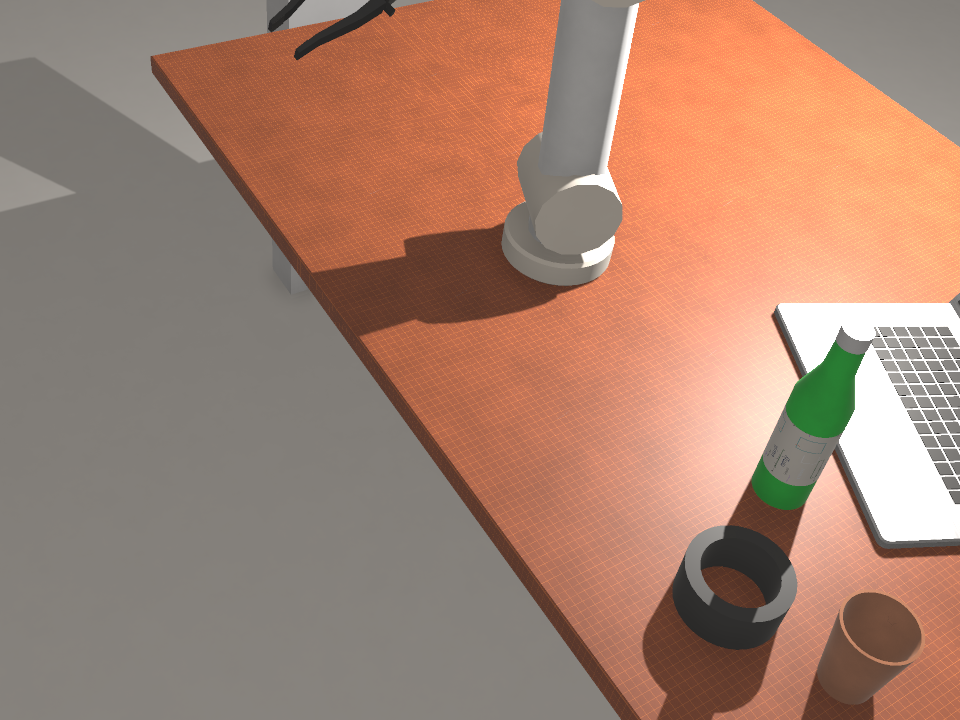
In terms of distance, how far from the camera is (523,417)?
1185mm

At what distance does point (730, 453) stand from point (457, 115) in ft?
2.177

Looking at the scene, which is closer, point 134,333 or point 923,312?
point 923,312

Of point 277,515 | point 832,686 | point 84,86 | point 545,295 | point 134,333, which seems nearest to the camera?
point 832,686

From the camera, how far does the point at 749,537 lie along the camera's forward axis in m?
1.048

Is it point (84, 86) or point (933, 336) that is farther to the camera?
point (84, 86)

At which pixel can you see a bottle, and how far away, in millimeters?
[812, 421], 1046 millimeters

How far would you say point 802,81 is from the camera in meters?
1.751

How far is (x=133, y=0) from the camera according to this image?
3347 mm

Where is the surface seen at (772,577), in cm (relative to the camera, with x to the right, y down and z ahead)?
(27.5, 20.4, 104.0)

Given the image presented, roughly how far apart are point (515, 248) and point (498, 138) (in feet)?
0.902

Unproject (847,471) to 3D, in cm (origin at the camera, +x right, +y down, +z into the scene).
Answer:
(39.0, 11.8, 117.6)

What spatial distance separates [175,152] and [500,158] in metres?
1.587

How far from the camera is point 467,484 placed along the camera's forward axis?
111.4 centimetres

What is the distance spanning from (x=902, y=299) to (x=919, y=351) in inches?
4.23

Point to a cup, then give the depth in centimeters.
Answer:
[875, 635], 99.5 centimeters

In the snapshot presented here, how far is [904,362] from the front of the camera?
1.298 metres

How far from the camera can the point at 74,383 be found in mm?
2273

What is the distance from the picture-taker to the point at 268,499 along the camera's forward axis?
2.128 m
